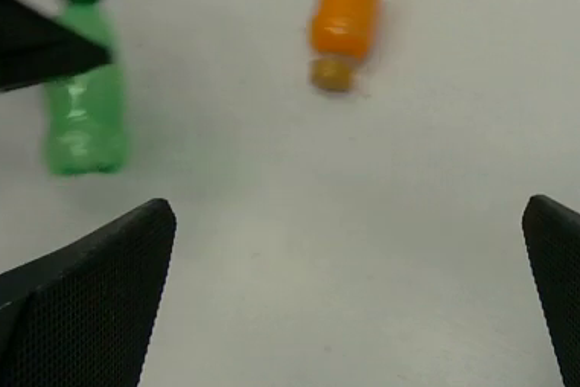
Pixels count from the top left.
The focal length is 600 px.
Question: With only leftward moves allowed in the camera's view, which of the green plastic bottle at (87, 142) or the cap at (331, 73) should be moved to close the gap between them?
Answer: the cap

Question: The green plastic bottle at (87, 142) sits toward which compass direction, west or east, if this photo was taken with the camera level and looking north?
Answer: west

